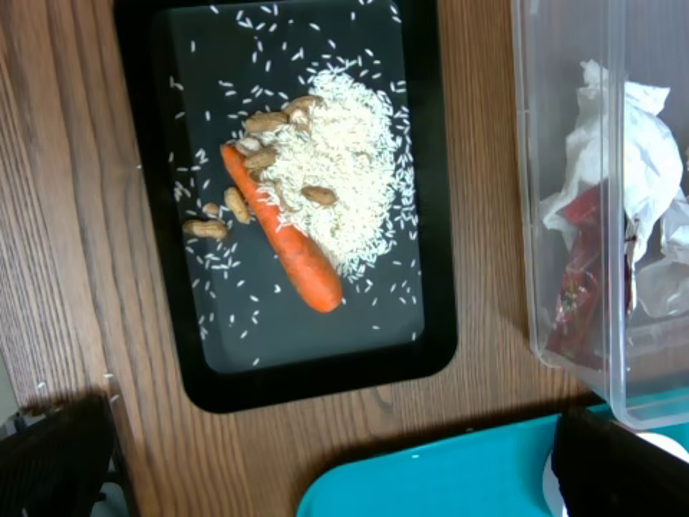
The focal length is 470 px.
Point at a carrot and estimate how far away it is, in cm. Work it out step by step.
Pixel: (312, 275)
Edges: (225, 145), (334, 308)
Span in pixels = √((334 − 225)² + (308 − 145)²) = 196 px
True span ≈ 12.8 cm
Depth = focal length × true span / span in pixels = 470 × 12.8 / 196 = 30.7 cm
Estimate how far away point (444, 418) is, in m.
0.376
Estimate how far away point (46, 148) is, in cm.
29.0
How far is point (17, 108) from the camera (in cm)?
28.4
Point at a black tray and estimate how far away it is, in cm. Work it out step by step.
Pixel: (306, 354)
Edges: (151, 207), (447, 186)
Span in pixels = √((447 − 151)² + (207 − 186)²) = 297 px
True span ≈ 20.5 cm
Depth = focal length × true span / span in pixels = 470 × 20.5 / 297 = 32.4 cm
